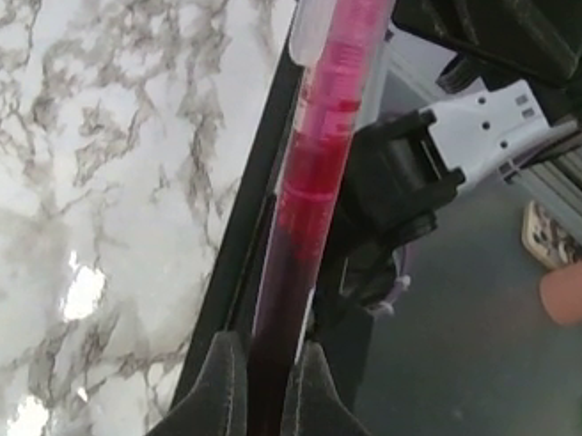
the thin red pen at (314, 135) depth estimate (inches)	4.3
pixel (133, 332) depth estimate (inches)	18.0
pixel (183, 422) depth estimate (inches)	3.7
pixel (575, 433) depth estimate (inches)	29.2
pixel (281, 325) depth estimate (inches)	4.9
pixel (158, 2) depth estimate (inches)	23.5
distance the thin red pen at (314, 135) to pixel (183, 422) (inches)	1.9
